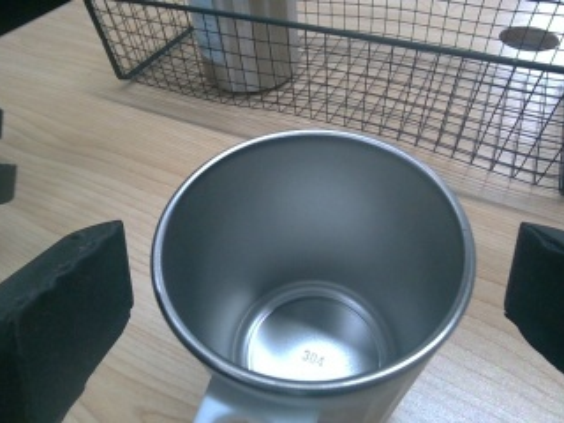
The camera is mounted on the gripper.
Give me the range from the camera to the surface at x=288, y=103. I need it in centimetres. 31.9 cm
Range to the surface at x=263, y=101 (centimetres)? 32.3 cm
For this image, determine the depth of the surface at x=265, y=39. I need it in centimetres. 30.0 cm
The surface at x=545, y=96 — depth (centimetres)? 28.6 cm
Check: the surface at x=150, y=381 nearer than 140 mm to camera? no
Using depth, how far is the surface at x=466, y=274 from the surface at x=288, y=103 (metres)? 0.253 m
